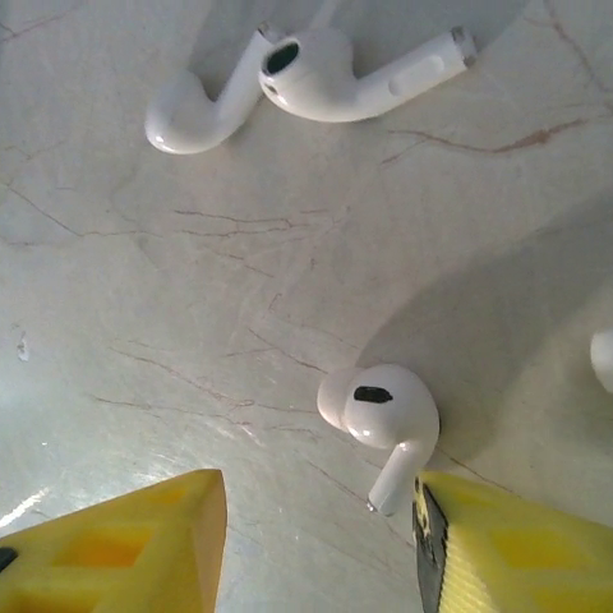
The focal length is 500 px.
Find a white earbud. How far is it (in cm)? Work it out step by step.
Location: (308, 77)
Edge pixels: (259, 75), (456, 75)
Size in pixels = 456 - 259 = 197 px
Physical size ≈ 3.0 cm
Depth = focal length · physical size / size in pixels = 500 · 3.0 / 197 = 7.6 cm
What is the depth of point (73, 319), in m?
0.145
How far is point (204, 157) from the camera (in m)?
0.106
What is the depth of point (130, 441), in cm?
14.8
